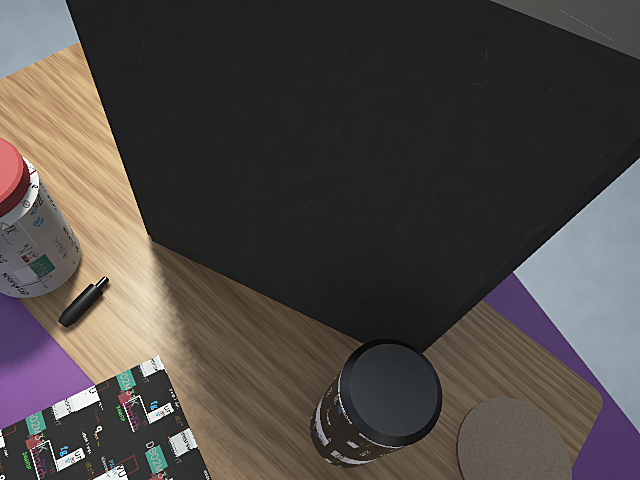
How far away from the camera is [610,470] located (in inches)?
14.30

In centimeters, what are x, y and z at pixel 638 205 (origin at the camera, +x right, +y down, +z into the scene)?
(106.6, -11.5, 158.6)

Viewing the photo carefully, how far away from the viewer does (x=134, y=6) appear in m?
0.201

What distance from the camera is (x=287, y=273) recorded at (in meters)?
0.342

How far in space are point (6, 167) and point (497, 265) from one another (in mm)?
288

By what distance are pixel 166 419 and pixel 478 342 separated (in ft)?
0.829

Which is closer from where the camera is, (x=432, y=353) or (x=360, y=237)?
(x=360, y=237)

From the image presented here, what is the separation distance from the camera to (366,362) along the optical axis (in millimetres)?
240

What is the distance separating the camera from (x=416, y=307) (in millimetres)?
301

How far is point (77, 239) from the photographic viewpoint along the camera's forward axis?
385 mm

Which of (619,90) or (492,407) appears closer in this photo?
(619,90)

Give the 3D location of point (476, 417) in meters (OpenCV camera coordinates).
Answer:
(0.120, 0.136, 0.364)

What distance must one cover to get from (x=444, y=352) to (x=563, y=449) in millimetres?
110

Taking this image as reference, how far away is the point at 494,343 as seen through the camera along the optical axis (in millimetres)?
401

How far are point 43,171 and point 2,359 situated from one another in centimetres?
16.9

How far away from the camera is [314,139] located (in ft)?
0.717
